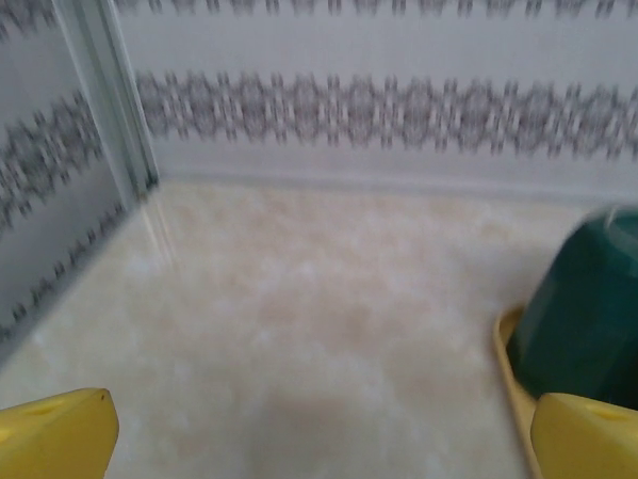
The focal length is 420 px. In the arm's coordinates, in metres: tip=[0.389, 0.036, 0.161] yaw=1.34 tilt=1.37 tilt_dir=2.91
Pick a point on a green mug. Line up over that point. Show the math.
Green mug: pixel (600, 308)
Going straight down, the gripper lands: below the image
Error right in the image: about 0.138 m
Error up in the image: about 0.096 m
Image right, in the arm's axes = (cos(yaw), sin(yaw)) = (cos(1.34), sin(1.34)) = (0.229, 0.973)
Image up, in the arm's axes = (-sin(yaw), cos(yaw)) = (-0.973, 0.229)
Move = error right * image right + error up * image up = 0.138 * (0.229, 0.973) + 0.096 * (-0.973, 0.229) = (-0.062, 0.156) m
Goal = tip + move = (0.389, 0.036) + (-0.062, 0.156) = (0.327, 0.192) m
Length of the move = sqrt((-0.062)^2 + 0.156^2) = 0.168 m
Lined up to begin with (within 0.02 m)? 0.168 >= 0.02, so no
